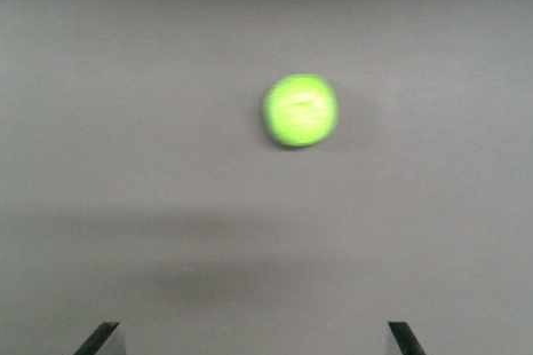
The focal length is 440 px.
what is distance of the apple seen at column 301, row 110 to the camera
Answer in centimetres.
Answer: 41.5 cm
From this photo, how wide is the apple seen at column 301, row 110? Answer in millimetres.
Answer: 73 mm
